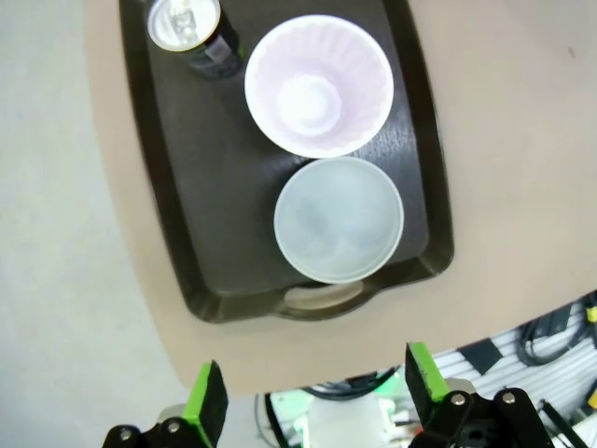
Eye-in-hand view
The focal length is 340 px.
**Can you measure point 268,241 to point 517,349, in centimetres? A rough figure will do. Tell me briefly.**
Going straight from point 268,241 to point 517,349 covers 63 centimetres.

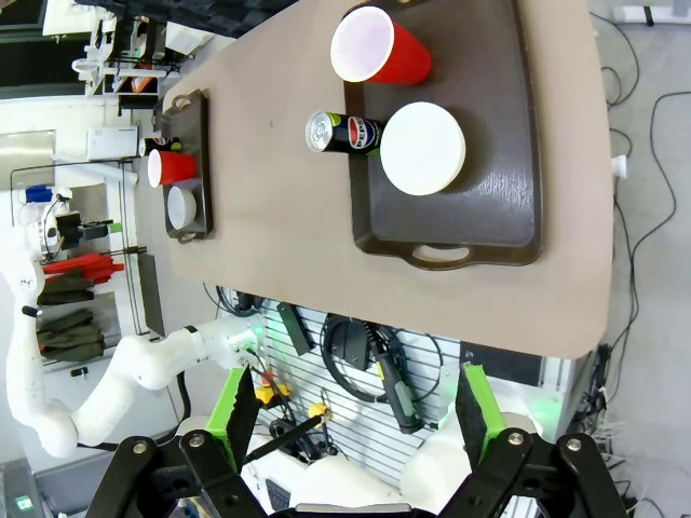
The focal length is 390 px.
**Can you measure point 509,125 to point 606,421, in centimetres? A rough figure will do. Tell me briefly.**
Going straight from point 509,125 to point 606,421 covers 129 centimetres.

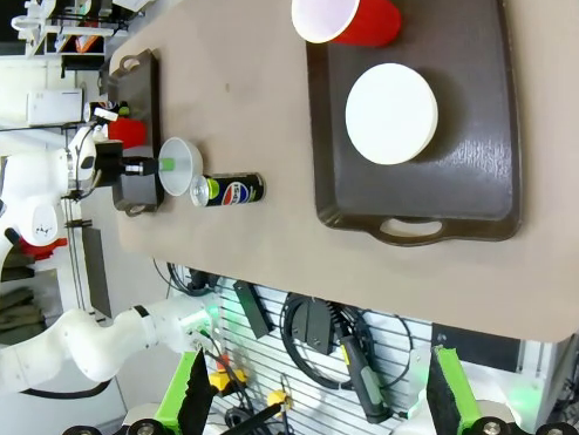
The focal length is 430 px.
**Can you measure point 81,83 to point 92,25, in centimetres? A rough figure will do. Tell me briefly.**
Going straight from point 81,83 to point 92,25 covers 140 centimetres.

